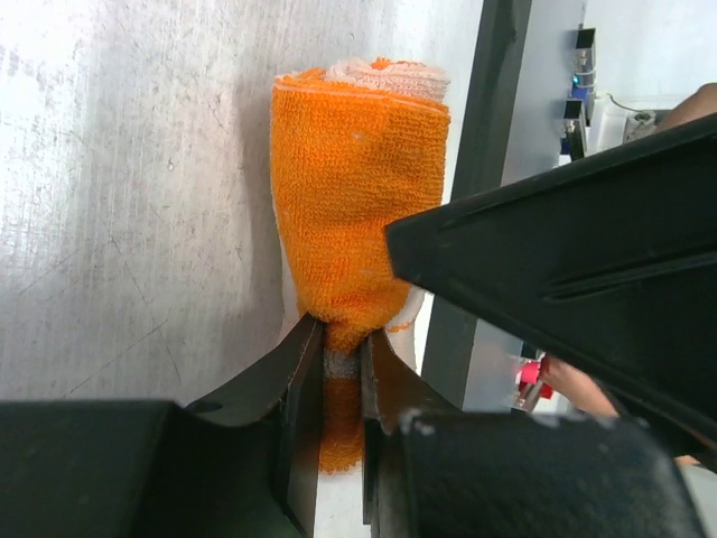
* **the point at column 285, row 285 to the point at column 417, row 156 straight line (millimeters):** 62
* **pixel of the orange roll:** column 359, row 191
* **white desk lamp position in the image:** not in frame
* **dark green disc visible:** no
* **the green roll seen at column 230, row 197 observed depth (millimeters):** green roll not found
